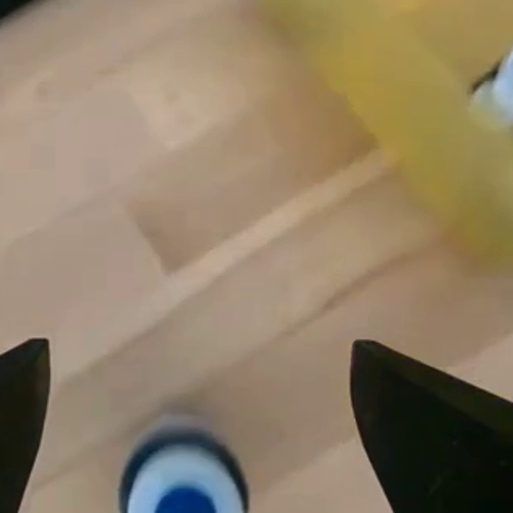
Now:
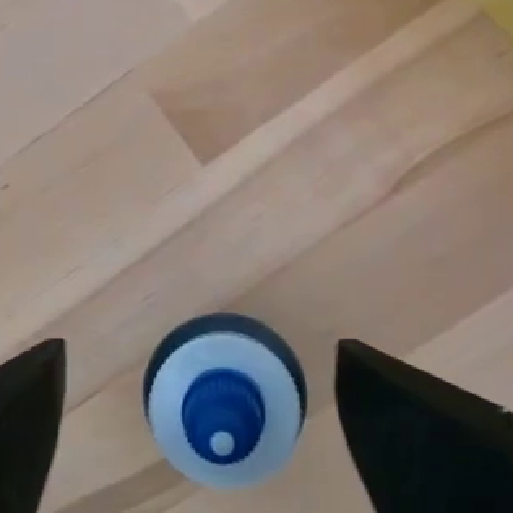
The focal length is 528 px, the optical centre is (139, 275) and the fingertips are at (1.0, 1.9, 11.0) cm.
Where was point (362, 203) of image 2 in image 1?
[299, 318]
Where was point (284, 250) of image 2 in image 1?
[234, 355]
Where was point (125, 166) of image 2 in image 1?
[101, 270]
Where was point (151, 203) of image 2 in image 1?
[122, 305]
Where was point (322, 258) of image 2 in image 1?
[264, 365]
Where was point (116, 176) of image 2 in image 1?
[92, 278]
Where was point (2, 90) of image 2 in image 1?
out of view
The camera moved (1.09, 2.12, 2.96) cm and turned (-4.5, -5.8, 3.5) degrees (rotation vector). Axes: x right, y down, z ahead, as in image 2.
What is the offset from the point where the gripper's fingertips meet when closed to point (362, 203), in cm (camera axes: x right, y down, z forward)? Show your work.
Same point in image 1: (299, 318)
Lens distortion: small
Corrected for the turn = (299, 318) rotated by (4.5, 5.8, -3.5) degrees = (360, 265)
Disparity in y = 265 - 203 = 62 px
Pixels from centre = 265 - 275 = -10 px
Depth = (focal length * move down - pixels from centre * move ahead) / disparity = (528 * 2.12 - (-10) * 2.96) / 62 = (1119.36 - (-29.6)) / 62 = 1148.96 / 62 = 18.5 cm
Right of the camera = (x - centre x) * depth / focal length = (362 - 139) * 18.5 / 528 = 7.8 cm
Down from the camera = (y - centre y) * depth / focal length = (203 - 275) * 18.5 / 528 = -2.5 cm
Offset = (right, down, depth) - fingertips = (7.8, -2.5, 18.5) - (1.0, 1.9, 11.0) = (6.8, -4.4, 7.5) cm
Would closing now pinch that exact spot? no
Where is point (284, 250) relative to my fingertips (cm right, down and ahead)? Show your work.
Same point in image 1: (234, 355)
Lens distortion: small
Corrected for the turn = (234, 355) rotated by (4.5, 5.8, -3.5) degrees = (293, 307)
Disparity in y = 307 - 250 = 57 px
Pixels from centre = 307 - 275 = 32 px
Depth = (focal length * move down - pixels from centre * move ahead) / disparity = (528 * 2.12 - 32 * 2.96) / 57 = (1119.36 - 94.72) / 57 = 1024.64 / 57 = 18.0 cm
Right of the camera = (x - centre x) * depth / focal length = (284 - 139) * 18.0 / 528 = 4.9 cm
Down from the camera = (y - centre y) * depth / focal length = (250 - 275) * 18.0 / 528 = -0.9 cm
Offset = (right, down, depth) - fingertips = (4.9, -0.9, 18.0) - (1.0, 1.9, 11.0) = (3.9, -2.8, 7.0) cm
Would closing now pinch that exact spot? no
